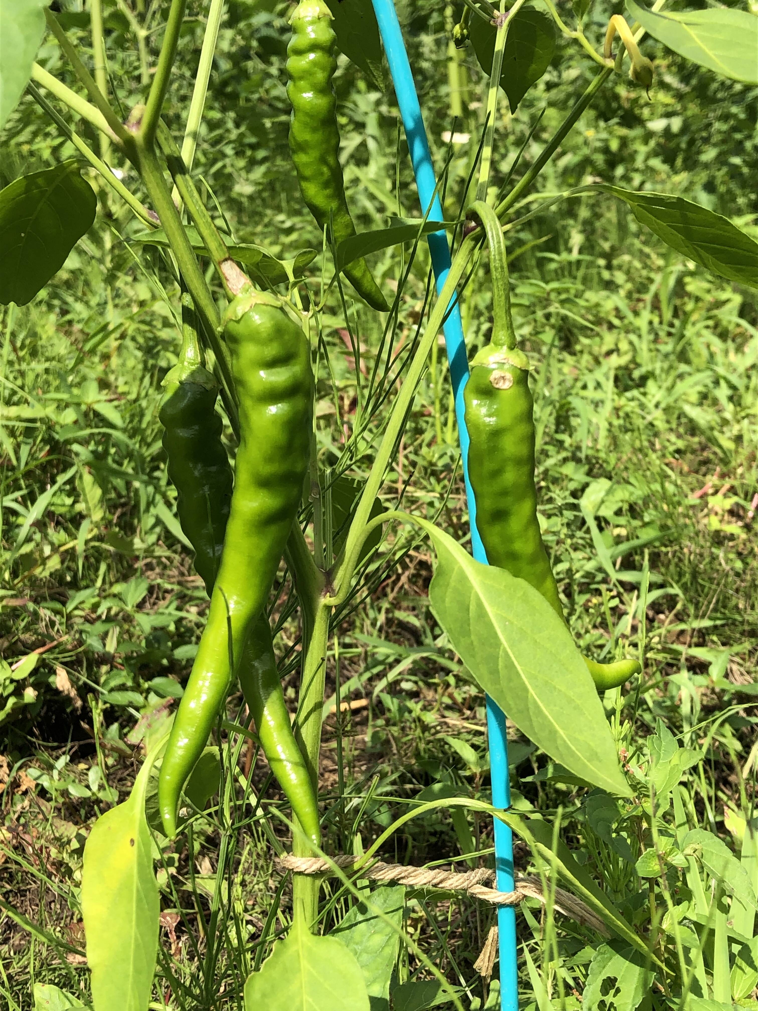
[INFO] camera proximity the spot at pixel x=560, y=739 vs the twisted twine rope at x=449, y=883: The spot at pixel x=560, y=739.
[INFO] the green leaf at x=524, y=660 / the plant stem at x=401, y=408 distance: 88mm.
[INFO] nearer of the spot at pixel x=7, y=41 and the green leaf at x=524, y=660: The spot at pixel x=7, y=41.
[INFO] the green chili pepper at x=252, y=515 depth from viewpoint: 386mm.
[INFO] depth to the plant stem at x=401, y=408: 405mm.
